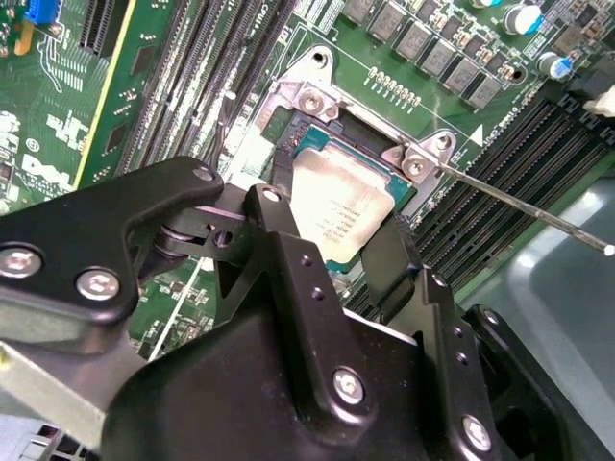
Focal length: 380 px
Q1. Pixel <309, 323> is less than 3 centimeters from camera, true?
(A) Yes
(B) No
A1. B

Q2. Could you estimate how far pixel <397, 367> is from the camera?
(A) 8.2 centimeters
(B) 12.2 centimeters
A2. A

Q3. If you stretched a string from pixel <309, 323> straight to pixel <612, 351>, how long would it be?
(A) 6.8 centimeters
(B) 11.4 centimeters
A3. B

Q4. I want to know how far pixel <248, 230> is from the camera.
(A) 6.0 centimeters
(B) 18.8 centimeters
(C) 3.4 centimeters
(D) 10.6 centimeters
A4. D

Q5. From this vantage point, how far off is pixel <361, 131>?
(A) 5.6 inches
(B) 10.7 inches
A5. A

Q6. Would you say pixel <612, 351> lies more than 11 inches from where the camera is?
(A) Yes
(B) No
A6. B

